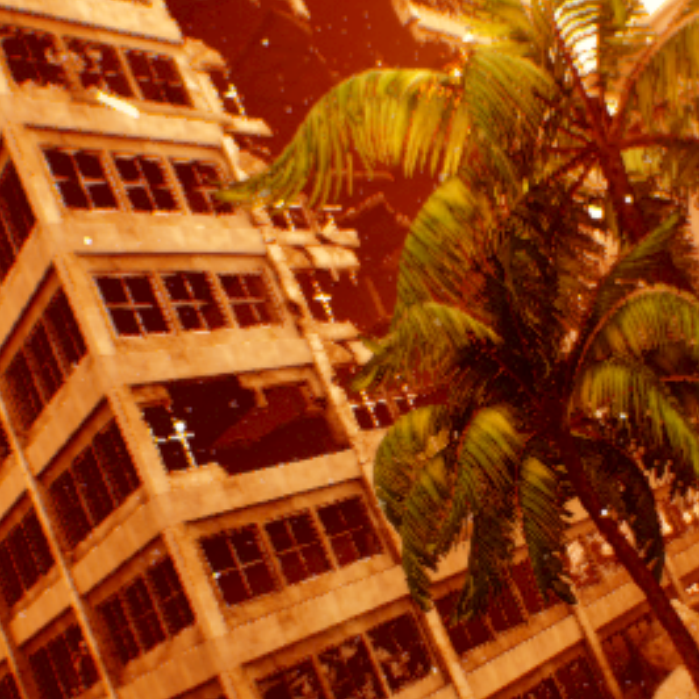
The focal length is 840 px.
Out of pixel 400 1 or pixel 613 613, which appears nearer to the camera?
pixel 613 613

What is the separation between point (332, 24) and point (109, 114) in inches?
640

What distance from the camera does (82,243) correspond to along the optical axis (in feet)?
63.3

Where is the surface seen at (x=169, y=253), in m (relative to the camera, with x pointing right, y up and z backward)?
(-3.74, 1.94, -20.42)

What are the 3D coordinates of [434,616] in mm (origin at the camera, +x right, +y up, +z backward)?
(2028, -6317, -19129)

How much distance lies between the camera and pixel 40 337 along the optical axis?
67.8 ft

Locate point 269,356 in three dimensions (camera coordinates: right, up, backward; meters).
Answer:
(-1.67, -0.30, -20.45)

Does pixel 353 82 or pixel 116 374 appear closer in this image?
pixel 353 82

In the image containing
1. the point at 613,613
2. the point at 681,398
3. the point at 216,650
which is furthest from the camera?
the point at 613,613

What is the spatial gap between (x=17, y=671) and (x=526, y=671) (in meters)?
13.7

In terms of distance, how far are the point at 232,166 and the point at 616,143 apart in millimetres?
14508

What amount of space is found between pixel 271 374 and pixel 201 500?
3.88 meters

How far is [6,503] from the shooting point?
2304 cm

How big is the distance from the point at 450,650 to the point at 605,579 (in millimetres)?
6889

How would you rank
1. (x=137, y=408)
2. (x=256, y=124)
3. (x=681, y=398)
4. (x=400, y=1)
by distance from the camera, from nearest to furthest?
(x=681, y=398)
(x=137, y=408)
(x=256, y=124)
(x=400, y=1)

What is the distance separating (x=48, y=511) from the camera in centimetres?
2114

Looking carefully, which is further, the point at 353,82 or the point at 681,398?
the point at 353,82

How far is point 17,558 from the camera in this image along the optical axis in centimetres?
2354

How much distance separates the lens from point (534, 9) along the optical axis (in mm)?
7778

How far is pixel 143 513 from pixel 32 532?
628 centimetres

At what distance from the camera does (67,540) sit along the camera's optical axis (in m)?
21.0

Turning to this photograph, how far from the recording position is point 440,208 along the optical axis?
374 inches

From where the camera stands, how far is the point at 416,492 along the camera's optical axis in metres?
8.48
